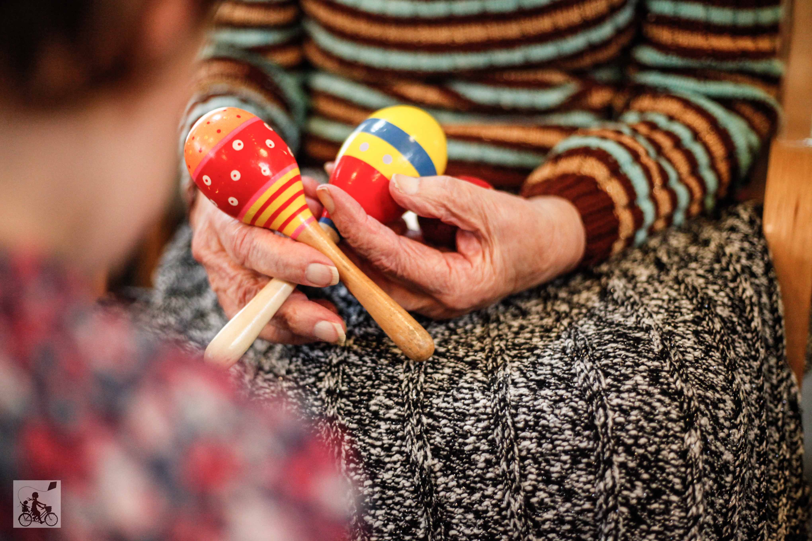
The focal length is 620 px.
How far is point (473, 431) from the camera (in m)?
0.29
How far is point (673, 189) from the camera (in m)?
0.39
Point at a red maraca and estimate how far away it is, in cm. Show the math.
Location: (281, 207)
Edges: (198, 122), (427, 358)
Size in the image = √((427 − 198)² + (358 − 122)²) = 329 px
True size ≈ 15.7 cm
Depth = focal length × true size / size in the image = 620 × 15.7 / 329 = 29.6 cm
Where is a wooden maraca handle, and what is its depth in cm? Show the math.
Location: (373, 298)
Edges: (306, 226), (429, 356)
Size in the image = √((429 − 306)² + (356 − 226)²) = 179 px
True size ≈ 8.6 cm
Depth = focal length × true size / size in the image = 620 × 8.6 / 179 = 29.8 cm
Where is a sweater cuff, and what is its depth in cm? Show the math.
Location: (588, 211)
Edges: (532, 175), (617, 250)
Size in the image = √((617 − 532)² + (250 − 175)²) = 113 px
True size ≈ 6.7 cm
Depth = focal length × true size / size in the image = 620 × 6.7 / 113 = 36.8 cm
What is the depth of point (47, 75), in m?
0.20
